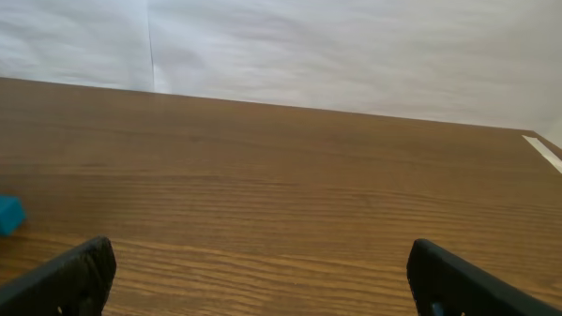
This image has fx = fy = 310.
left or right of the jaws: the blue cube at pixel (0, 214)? I'm going with left.
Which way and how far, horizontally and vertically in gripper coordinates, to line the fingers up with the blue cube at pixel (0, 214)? Go 25.1 cm to the left and 11.8 cm down.
